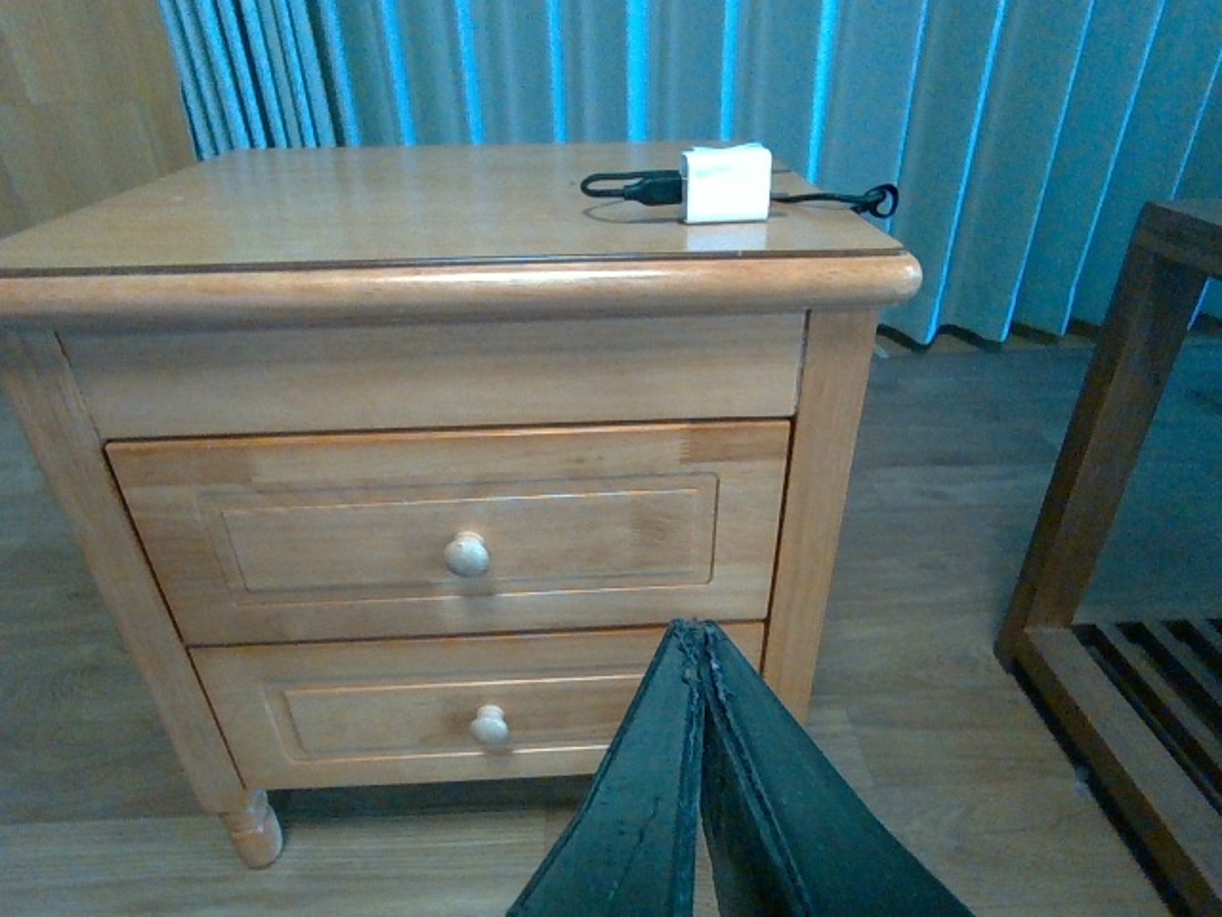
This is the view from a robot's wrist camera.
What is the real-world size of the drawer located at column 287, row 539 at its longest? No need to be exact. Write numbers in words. thirty-seven centimetres
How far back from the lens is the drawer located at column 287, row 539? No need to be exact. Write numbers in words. forty-four centimetres
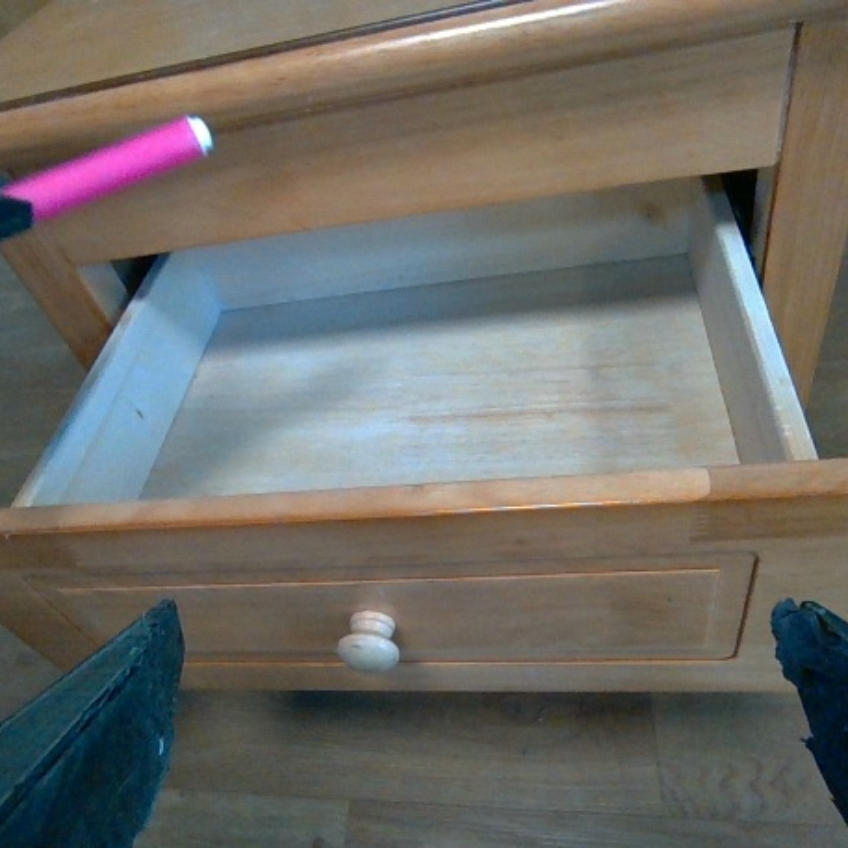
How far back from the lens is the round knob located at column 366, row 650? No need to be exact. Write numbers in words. twenty-nine centimetres
